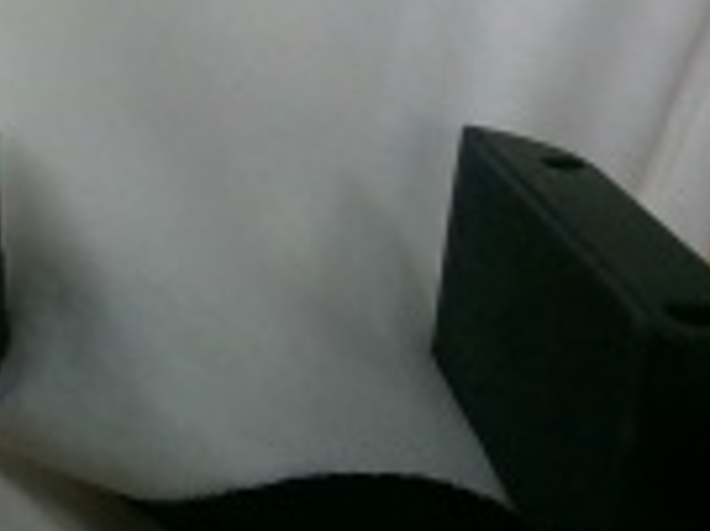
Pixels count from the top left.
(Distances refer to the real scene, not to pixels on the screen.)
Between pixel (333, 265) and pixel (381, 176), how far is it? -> 1.0 centimetres
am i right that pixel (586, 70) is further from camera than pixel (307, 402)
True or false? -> True
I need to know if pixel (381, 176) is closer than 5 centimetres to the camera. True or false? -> False
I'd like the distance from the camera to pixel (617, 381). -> 7.5 centimetres
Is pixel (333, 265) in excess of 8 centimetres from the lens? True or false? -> True
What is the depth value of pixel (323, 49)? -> 11.4 centimetres
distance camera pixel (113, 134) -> 10.5 centimetres
